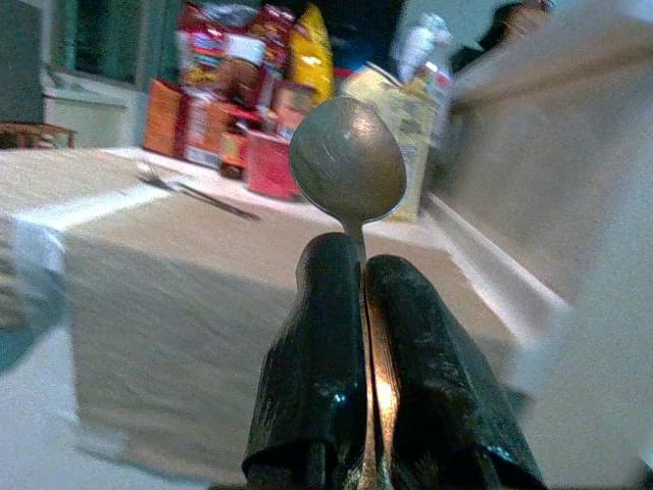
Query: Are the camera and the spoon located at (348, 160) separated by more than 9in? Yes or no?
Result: No
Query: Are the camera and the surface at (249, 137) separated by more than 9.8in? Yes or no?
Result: Yes
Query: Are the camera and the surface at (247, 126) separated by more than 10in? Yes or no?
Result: Yes
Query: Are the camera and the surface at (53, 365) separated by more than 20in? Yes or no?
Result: No
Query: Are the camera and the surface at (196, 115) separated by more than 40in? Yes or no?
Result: No
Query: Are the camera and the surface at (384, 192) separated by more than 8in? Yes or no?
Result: No
